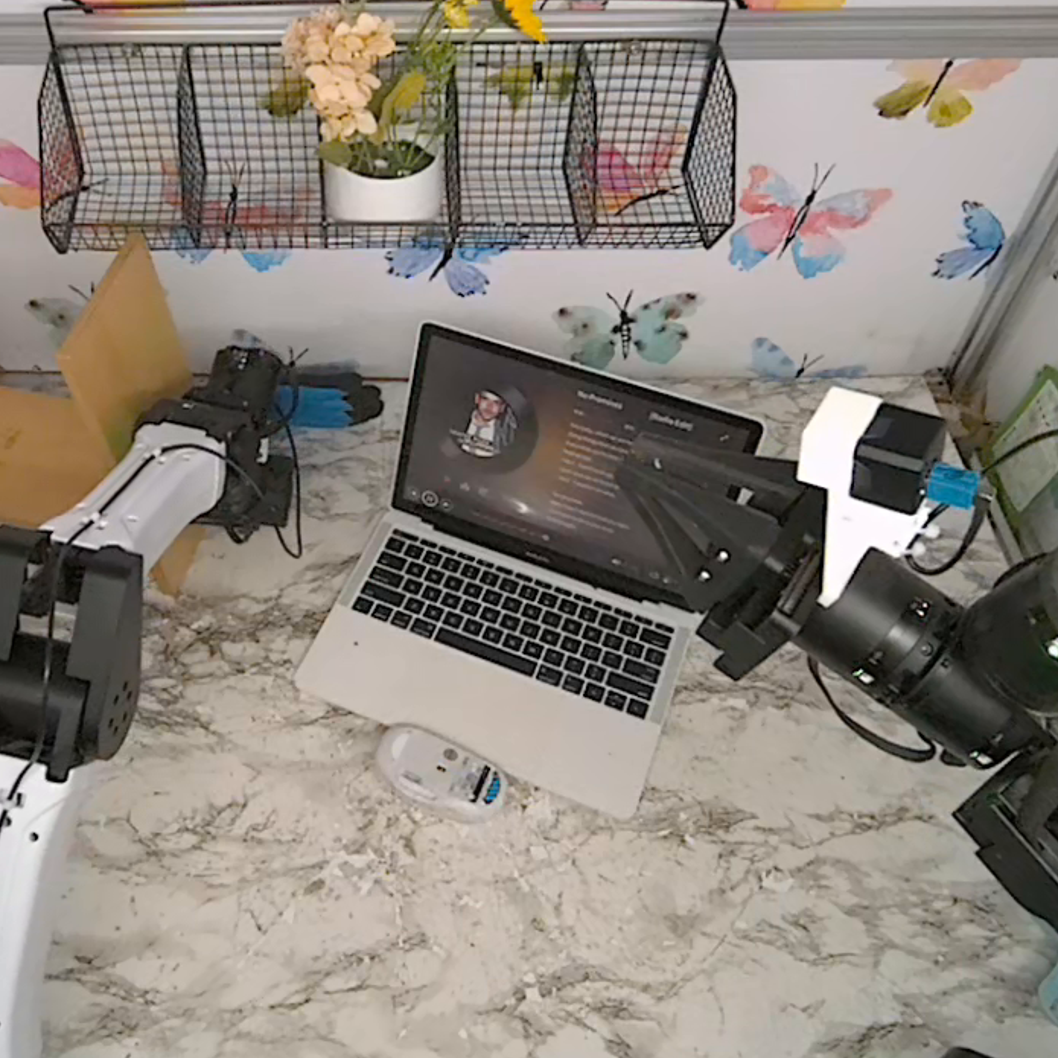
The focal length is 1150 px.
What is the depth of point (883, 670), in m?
0.498
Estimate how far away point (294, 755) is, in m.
0.959
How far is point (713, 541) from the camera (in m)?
0.561
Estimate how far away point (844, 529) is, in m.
0.465
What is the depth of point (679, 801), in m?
0.933
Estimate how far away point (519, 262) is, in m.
1.144
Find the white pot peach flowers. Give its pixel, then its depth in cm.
(384, 108), 87.9 cm
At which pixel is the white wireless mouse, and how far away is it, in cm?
(423, 763), 92.2 cm
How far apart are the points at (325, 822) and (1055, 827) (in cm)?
57.2
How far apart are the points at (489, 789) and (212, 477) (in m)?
0.336
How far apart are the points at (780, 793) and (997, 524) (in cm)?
40.9
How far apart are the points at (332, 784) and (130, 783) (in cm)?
16.8
